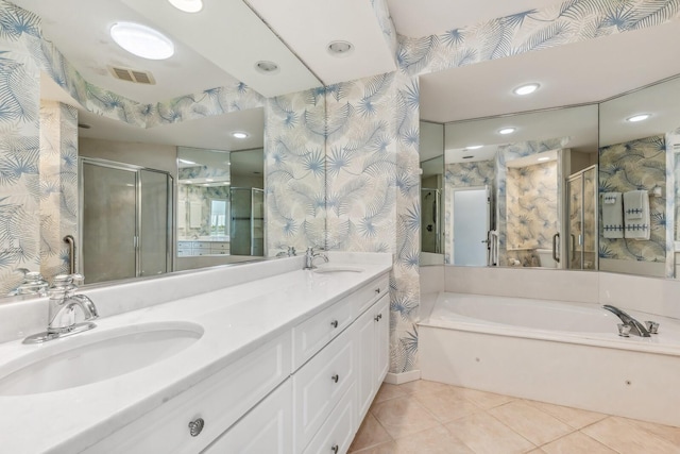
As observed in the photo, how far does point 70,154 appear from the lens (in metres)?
0.87

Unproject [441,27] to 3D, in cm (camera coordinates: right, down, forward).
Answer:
(69, -135, 211)

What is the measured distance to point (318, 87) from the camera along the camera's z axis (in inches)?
90.9

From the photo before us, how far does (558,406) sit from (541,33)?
2.27 metres

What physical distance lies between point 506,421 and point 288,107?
2.31m

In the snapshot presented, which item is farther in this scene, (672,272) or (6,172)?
(672,272)

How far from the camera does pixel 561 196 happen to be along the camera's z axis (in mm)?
2779

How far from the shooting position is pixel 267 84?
183 cm

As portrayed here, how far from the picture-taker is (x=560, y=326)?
2459mm

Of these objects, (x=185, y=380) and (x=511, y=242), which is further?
(x=511, y=242)

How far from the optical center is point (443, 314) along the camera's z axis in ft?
7.80

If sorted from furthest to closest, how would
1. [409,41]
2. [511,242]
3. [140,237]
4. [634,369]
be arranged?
1. [511,242]
2. [409,41]
3. [634,369]
4. [140,237]

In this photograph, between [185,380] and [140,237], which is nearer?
[185,380]

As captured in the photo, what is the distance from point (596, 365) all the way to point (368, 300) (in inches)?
56.1

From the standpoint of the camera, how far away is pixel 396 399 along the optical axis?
6.53ft

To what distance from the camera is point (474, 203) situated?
3.02m

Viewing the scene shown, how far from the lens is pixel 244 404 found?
711mm

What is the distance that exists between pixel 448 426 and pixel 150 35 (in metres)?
2.29

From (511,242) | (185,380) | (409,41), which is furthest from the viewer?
(511,242)

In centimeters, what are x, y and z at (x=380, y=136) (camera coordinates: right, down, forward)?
(29, -64, 221)

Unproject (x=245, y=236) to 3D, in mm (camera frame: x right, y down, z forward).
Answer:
(-489, 50, 1615)

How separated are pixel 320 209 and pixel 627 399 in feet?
7.12

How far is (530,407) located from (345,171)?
75.4 inches
